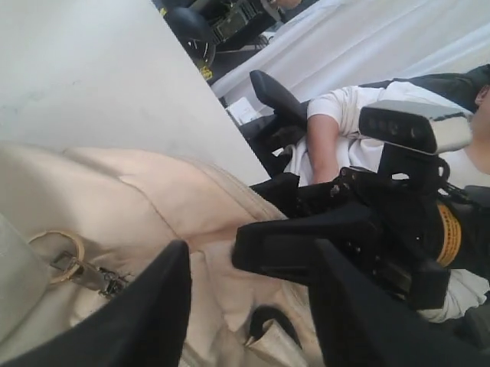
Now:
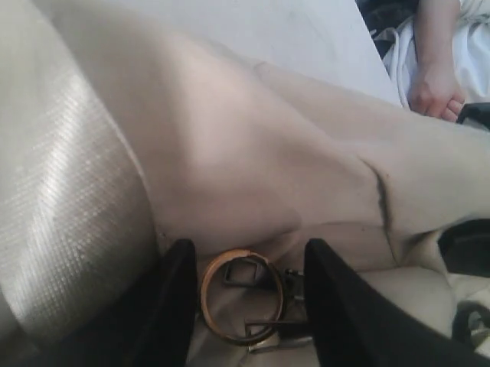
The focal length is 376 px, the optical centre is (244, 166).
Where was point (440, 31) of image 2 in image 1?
[325, 145]
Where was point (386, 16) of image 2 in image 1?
[287, 136]
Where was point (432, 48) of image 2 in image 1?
[321, 159]
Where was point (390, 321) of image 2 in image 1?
on the gripper
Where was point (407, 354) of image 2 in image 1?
on the gripper
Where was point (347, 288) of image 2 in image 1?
on the gripper
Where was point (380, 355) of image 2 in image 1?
on the gripper
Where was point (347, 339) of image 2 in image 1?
on the gripper
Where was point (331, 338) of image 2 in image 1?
on the gripper
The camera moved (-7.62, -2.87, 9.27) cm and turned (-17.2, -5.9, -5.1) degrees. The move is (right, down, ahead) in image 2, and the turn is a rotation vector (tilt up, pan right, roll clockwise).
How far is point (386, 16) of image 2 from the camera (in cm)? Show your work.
In image 1: (287, 136)
Lens distortion: small
Corrected for the turn = (287, 136) rotated by (17.2, 5.9, 5.1) degrees = (340, 21)
Shift in x = 340 - 386 = -46 px
Pixels from centre = 340 - 244 = 96 px
Depth = (focal length * move right - pixels from centre * move ahead) / shift = (376 * (-7.62) - 96 * 9.27) / (-46) = (-2865.12 - 889.92) / (-46) = -3755.04 / (-46) = 81.6 cm
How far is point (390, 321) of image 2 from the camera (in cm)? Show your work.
In image 1: it moves with the camera, so can't triangulate
Depth ~ 7.3 cm
